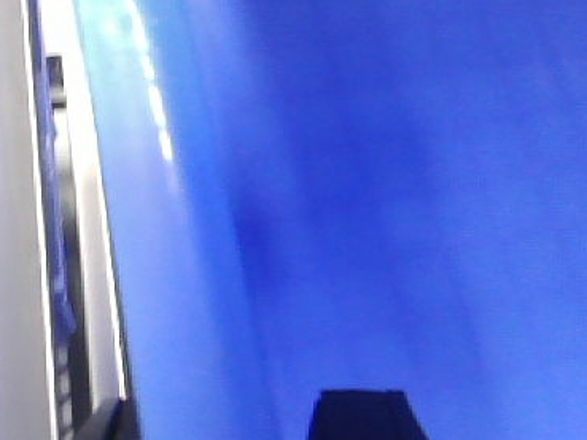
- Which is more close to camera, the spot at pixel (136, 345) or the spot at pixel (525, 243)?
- The spot at pixel (136, 345)
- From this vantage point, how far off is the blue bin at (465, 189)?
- 28.1 centimetres
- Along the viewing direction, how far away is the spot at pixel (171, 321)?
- 9.9 centimetres
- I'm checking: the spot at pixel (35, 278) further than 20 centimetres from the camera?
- Yes
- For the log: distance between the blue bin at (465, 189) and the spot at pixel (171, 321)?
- 19.9 centimetres
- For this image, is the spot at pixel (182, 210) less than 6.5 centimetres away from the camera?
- No
